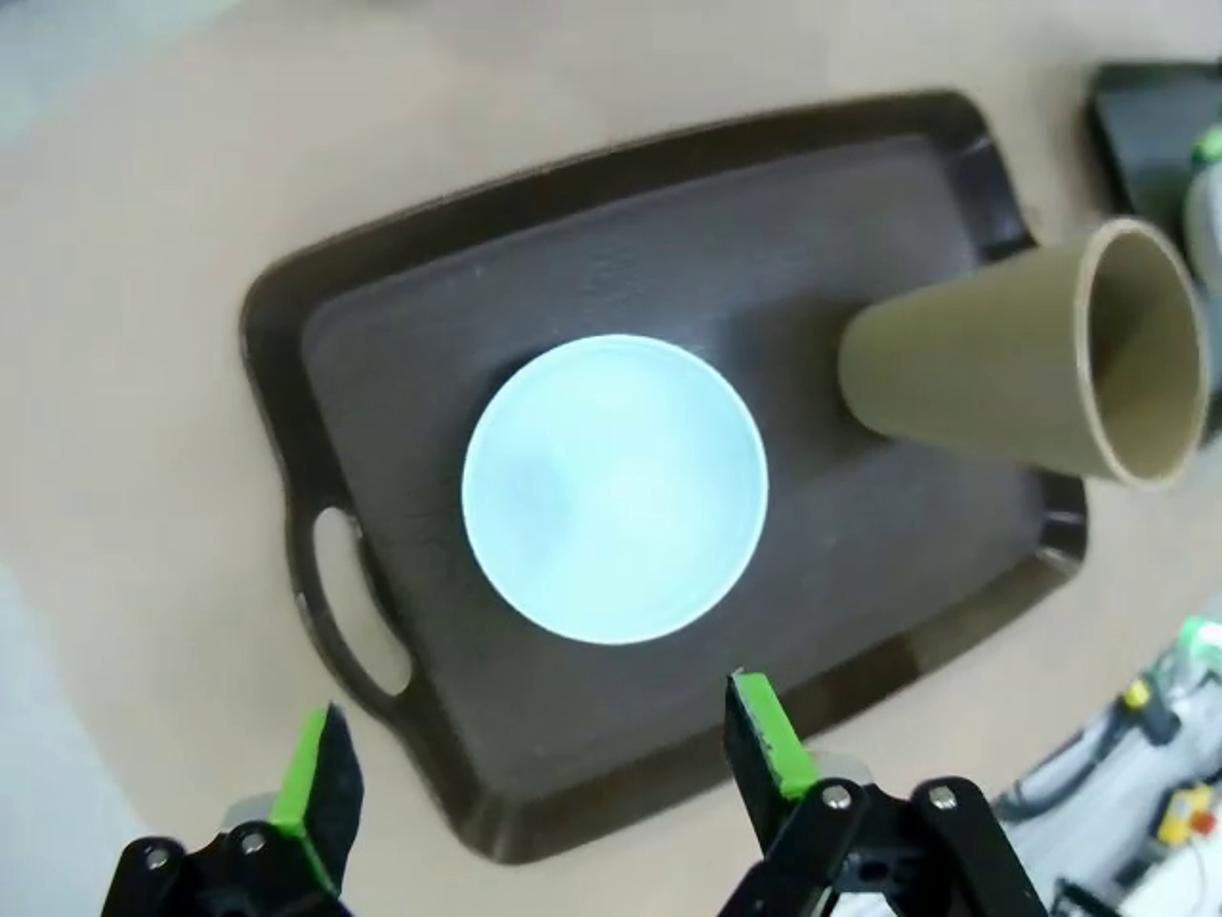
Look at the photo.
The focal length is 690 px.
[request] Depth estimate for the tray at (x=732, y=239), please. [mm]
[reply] 306 mm
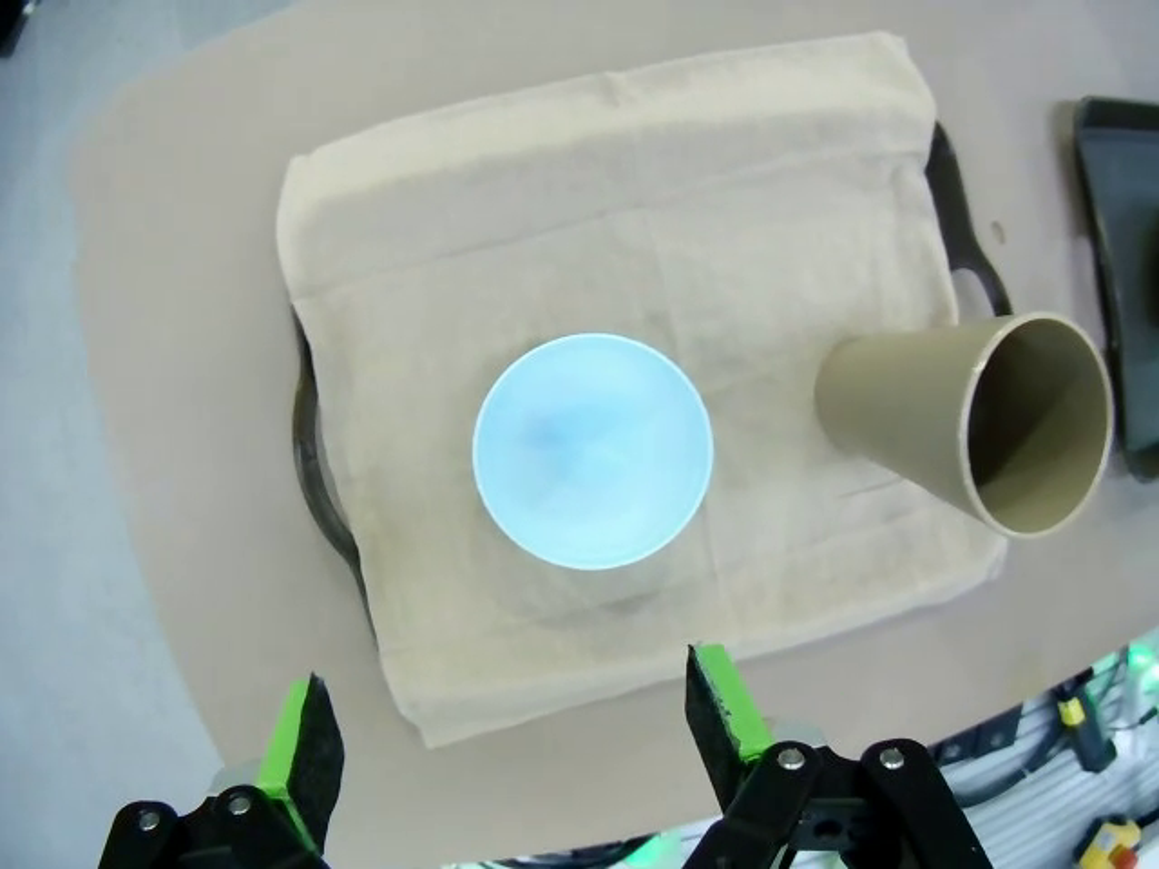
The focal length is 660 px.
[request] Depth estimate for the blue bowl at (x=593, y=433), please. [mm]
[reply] 338 mm
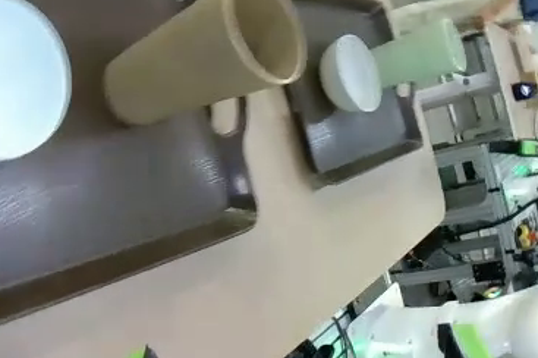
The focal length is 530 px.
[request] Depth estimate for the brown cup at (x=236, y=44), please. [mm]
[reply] 340 mm
